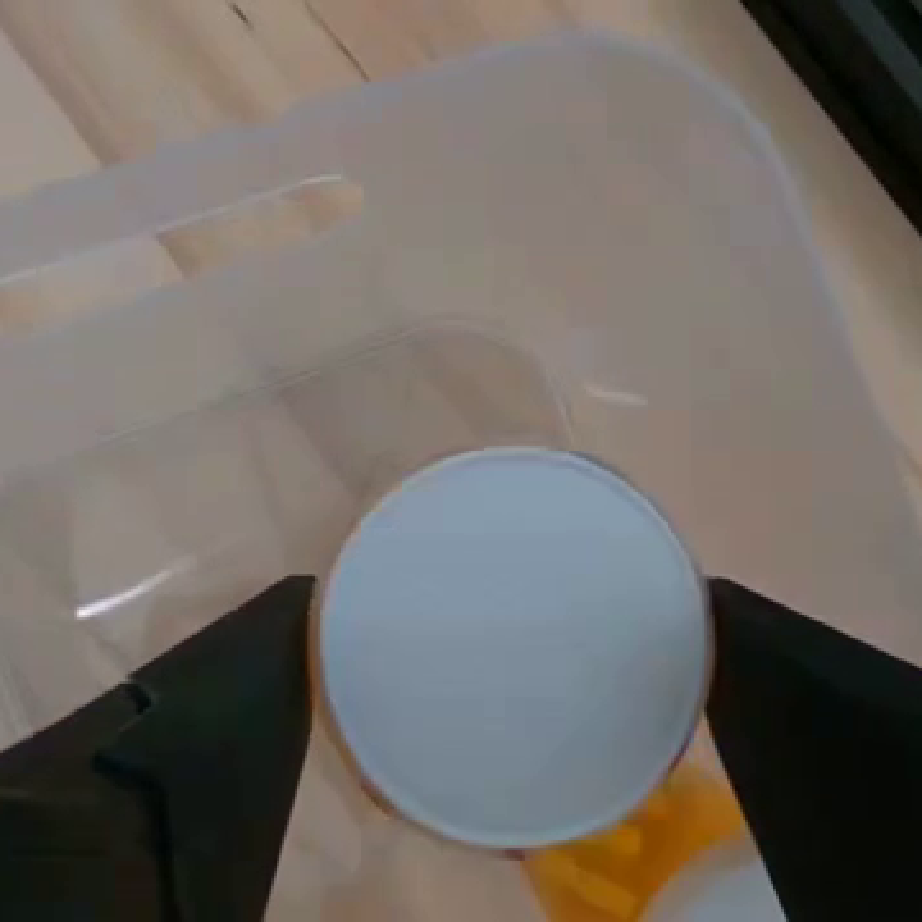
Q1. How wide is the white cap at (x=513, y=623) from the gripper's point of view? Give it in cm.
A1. 4.3 centimeters.

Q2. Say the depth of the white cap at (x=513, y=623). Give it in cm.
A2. 9.2 centimeters.

